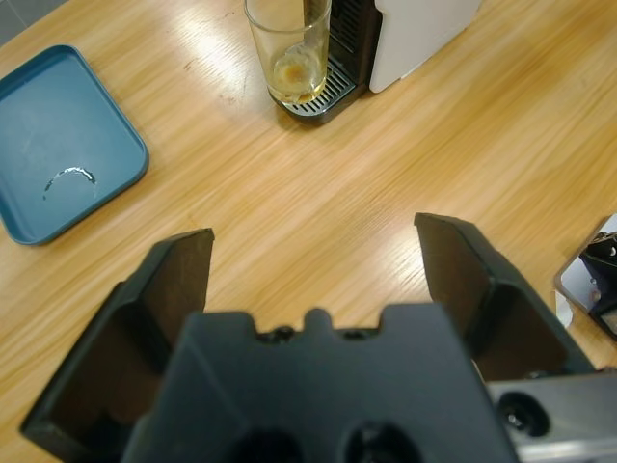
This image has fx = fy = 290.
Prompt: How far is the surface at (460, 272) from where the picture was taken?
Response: 0.089 m from the camera.

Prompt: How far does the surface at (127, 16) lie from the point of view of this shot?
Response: It's roughly 0.373 m from the lens.

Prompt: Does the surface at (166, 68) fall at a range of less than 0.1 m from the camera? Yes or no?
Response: No

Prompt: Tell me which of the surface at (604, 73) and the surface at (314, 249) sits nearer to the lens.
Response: Closer: the surface at (314, 249)

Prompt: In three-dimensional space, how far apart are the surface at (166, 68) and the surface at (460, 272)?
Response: My estimate is 0.418 m.

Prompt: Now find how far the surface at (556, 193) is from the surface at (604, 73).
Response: roughly 0.199 m

